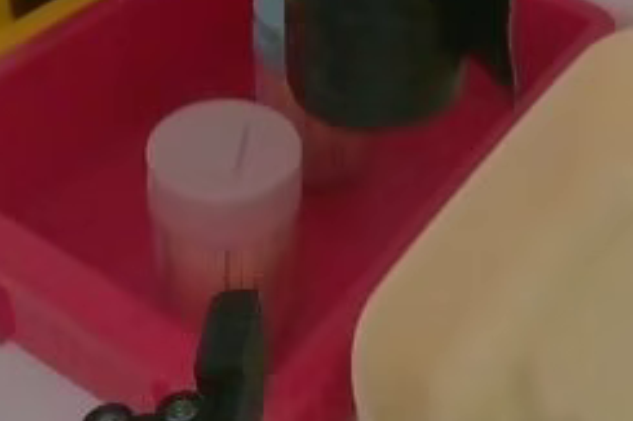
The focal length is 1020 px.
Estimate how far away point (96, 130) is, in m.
0.423
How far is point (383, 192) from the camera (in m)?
0.434
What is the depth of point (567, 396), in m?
0.364
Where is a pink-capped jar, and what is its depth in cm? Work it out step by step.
Location: (226, 161)
Edges: (151, 211), (298, 211)
Size in the image = 298 - 151 = 147 px
True size ≈ 4.6 cm
Depth = focal length × true size / size in the image = 1020 × 4.6 / 147 = 31.9 cm
